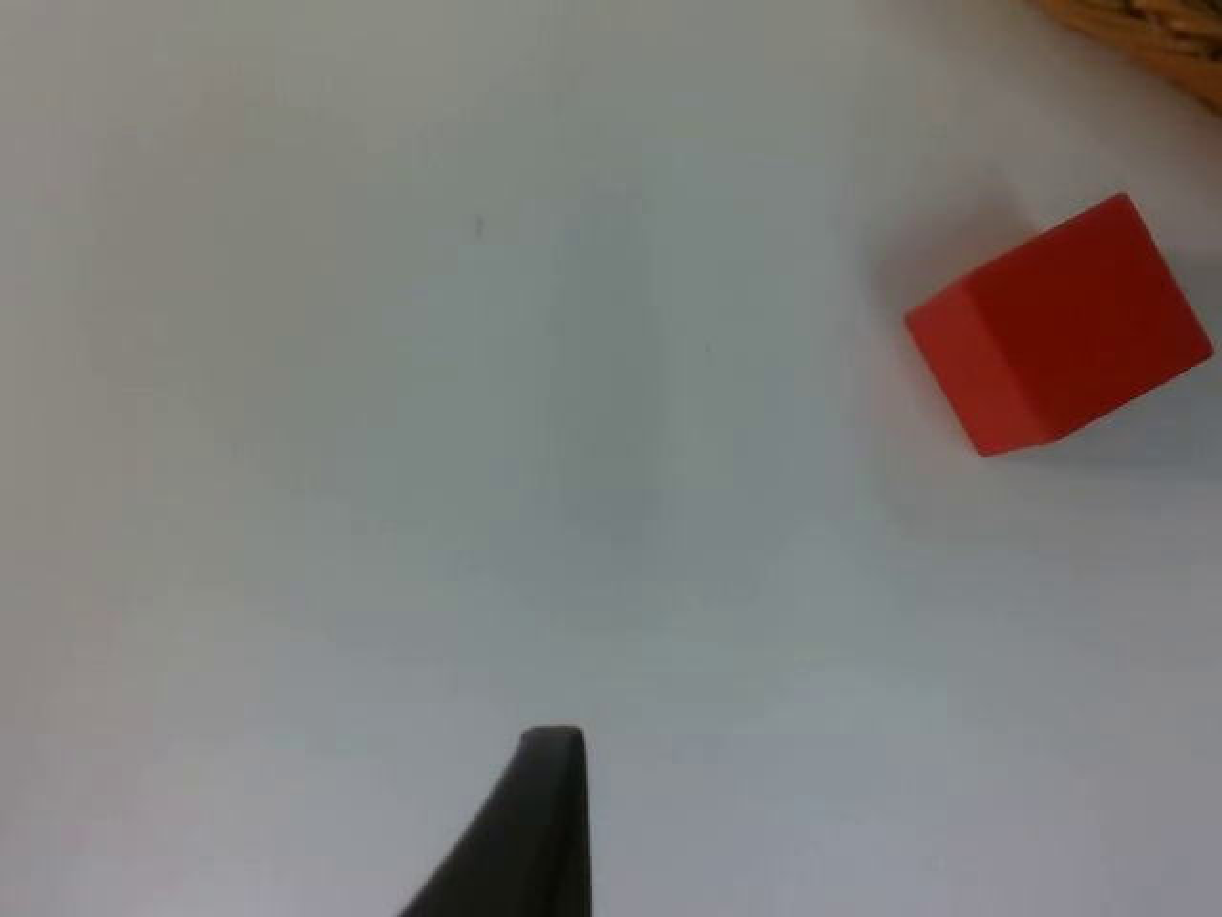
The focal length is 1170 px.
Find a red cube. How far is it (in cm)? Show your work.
Position in the image: (1054, 331)
Edge pixels: (1012, 248), (1102, 416)
Size in pixels = sqrt((1102 - 1012)**2 + (416 - 248)**2) = 191 px
Real size ~ 4.8 cm
Distance = focal length * real size / size in pixels = 1170 * 4.8 / 191 = 29.4 cm
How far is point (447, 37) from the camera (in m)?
0.345
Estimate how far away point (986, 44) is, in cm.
35.4
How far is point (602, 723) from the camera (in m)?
0.330
